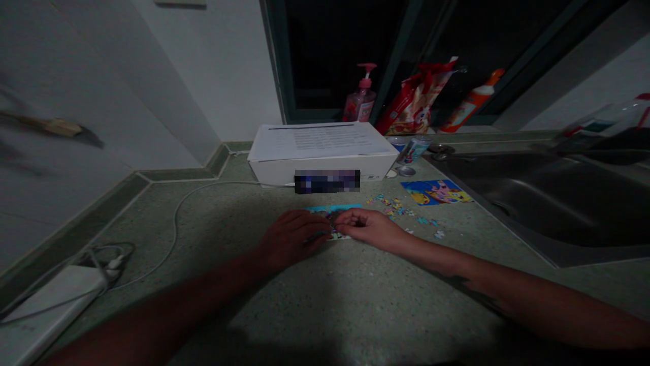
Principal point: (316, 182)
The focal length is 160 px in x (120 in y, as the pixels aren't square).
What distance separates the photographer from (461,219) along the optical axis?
35.7 cm

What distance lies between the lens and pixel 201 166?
1.415ft

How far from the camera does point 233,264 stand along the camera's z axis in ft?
0.919

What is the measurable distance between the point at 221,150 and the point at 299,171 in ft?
1.053

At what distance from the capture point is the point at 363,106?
49.2 cm

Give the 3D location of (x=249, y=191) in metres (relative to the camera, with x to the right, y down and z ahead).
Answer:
(-0.182, 0.032, 0.425)

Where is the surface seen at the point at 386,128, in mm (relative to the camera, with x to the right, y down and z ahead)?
(257, -262, 576)

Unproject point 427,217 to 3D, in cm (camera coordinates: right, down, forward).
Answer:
(25.6, 10.7, 36.2)

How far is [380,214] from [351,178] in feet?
0.507

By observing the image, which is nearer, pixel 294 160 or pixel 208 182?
pixel 294 160

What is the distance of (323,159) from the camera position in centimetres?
35.4

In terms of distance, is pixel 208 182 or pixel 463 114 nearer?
pixel 208 182

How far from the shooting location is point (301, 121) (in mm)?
627

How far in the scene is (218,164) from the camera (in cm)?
49.1

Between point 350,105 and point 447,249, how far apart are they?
1.742 feet

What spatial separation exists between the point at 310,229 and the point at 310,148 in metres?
0.244

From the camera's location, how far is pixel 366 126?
473 mm

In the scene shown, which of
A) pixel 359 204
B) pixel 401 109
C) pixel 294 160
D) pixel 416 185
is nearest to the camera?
pixel 294 160

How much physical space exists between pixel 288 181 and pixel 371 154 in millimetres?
213

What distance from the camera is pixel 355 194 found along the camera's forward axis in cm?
41.1

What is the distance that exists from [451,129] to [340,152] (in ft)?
1.827

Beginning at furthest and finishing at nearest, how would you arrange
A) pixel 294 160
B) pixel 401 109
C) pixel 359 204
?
1. pixel 401 109
2. pixel 359 204
3. pixel 294 160

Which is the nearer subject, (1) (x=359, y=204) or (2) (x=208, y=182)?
(1) (x=359, y=204)
